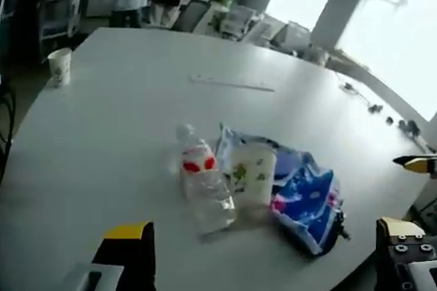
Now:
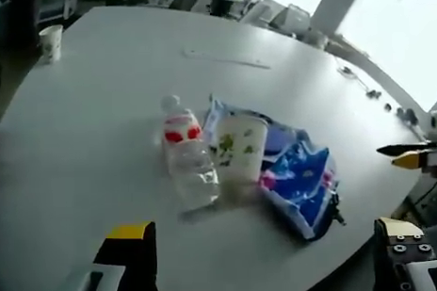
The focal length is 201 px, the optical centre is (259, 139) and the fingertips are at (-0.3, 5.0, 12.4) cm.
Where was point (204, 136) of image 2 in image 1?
[218, 164]
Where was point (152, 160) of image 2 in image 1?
[168, 187]
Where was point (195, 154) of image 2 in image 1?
[212, 183]
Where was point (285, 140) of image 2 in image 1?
[292, 165]
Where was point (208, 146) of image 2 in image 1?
[223, 174]
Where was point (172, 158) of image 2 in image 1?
[191, 186]
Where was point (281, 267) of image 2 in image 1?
[291, 281]
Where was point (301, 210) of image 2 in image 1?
[309, 229]
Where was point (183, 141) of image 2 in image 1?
[200, 171]
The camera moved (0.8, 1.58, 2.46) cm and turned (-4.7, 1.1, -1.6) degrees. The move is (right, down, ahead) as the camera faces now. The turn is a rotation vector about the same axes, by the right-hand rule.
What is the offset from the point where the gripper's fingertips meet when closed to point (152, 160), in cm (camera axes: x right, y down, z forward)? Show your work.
Same point in image 1: (168, 187)
Lens distortion: too large to triangulate
Depth ≈ 24.4 cm
Right of the camera ≈ -14.6 cm
Down from the camera ≈ 2.9 cm
Offset = (right, down, depth) - fingertips = (-14.6, 2.9, 24.4) - (-0.3, 5.0, 12.4) = (-14.3, -2.1, 12.0) cm
Between the fingers? no
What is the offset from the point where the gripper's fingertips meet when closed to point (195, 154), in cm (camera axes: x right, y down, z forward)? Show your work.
Same point in image 1: (212, 183)
Lens distortion: small
With the camera's turn undone = (212, 183) rotated by (4.7, -1.1, 1.6) degrees = (208, 165)
Parallax in x = 208 - 195 = 13 px
Pixels from centre = 208 - 259 = -51 px
Depth = (focal length * move right - pixels from centre * move ahead) / parallax = (201 * 0.8 - (-51) * 2.46) / 13 = (160.8 - (-125.46)) / 13 = 286.26 / 13 = 22.0 cm
Right of the camera ≈ -7.3 cm
Down from the camera ≈ 1.8 cm
Offset = (right, down, depth) - fingertips = (-7.3, 1.8, 22.0) - (-0.3, 5.0, 12.4) = (-7.0, -3.2, 9.6) cm
Between the fingers? no
